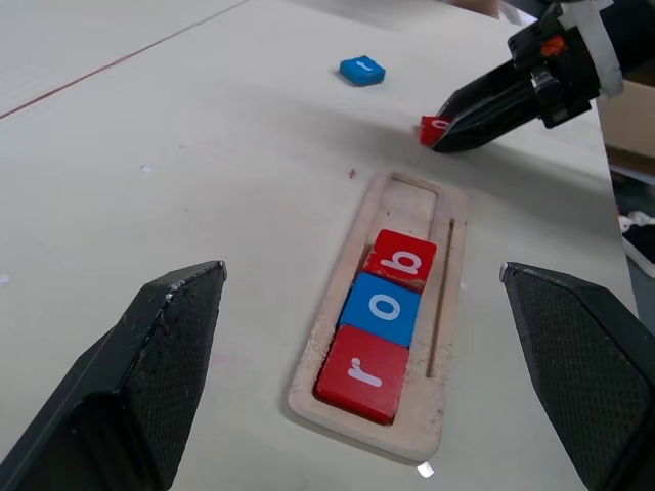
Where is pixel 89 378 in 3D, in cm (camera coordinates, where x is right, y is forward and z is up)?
(-3.4, 5.8, -1.9)

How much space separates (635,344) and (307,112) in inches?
10.47

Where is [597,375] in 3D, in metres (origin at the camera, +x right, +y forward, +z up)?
(0.046, 0.067, -0.022)

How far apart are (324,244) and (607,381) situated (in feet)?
0.50

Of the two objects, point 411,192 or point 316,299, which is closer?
point 316,299

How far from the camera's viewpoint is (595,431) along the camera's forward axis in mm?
67

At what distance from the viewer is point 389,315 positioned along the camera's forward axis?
0.18m

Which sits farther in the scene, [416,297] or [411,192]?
[411,192]

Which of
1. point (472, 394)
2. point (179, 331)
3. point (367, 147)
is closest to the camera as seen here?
point (179, 331)

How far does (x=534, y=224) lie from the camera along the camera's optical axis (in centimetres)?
25.2

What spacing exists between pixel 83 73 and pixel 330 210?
0.20 meters

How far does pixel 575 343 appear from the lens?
73 millimetres

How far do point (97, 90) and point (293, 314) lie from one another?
209 mm

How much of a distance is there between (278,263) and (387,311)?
5.6cm

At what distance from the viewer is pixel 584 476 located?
69mm

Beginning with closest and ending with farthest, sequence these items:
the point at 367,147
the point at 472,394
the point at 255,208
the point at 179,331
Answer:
1. the point at 179,331
2. the point at 472,394
3. the point at 255,208
4. the point at 367,147

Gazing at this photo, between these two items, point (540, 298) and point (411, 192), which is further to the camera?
point (411, 192)

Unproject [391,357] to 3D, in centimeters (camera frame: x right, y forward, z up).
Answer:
(2.7, 16.6, -4.6)

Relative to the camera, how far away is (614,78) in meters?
0.23

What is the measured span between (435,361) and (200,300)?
11.9cm

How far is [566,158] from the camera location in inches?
12.62

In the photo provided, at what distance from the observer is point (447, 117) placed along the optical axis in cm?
30.0

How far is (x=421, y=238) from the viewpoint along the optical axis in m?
0.22
